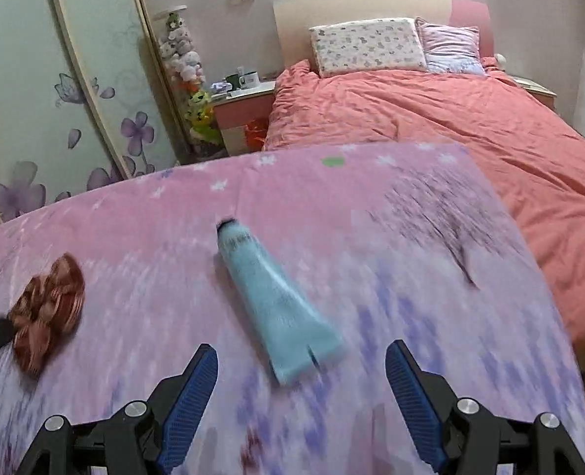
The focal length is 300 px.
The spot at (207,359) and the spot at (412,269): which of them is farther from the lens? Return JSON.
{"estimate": "spot at (412,269)"}
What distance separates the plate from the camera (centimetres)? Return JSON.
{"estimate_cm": null}
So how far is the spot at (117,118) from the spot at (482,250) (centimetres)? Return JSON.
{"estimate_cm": 175}
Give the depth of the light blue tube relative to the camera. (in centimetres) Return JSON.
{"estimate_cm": 15}
